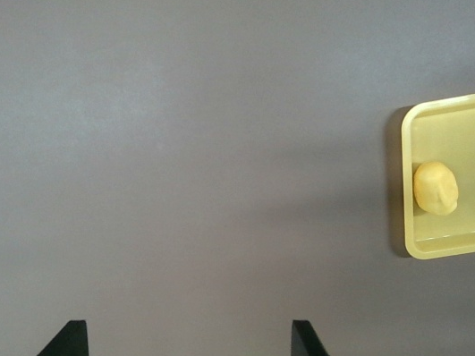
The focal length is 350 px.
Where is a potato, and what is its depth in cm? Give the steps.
Location: (436, 187)
Edges: (436, 161), (436, 215)
Size in pixels = 215 − 161 = 54 px
Actual size ≈ 8.8 cm
Depth = focal length × actual size ÷ size in pixels = 350 × 8.8 ÷ 54 = 57.0 cm
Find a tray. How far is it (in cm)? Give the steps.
Location: (461, 128)
Edges: (448, 99), (448, 255)
Size in pixels = 255 − 99 = 156 px
Actual size ≈ 26.0 cm
Depth = focal length × actual size ÷ size in pixels = 350 × 26.0 ÷ 156 = 58.3 cm
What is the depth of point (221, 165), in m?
0.584
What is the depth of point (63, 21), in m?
0.536
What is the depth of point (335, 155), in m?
0.577
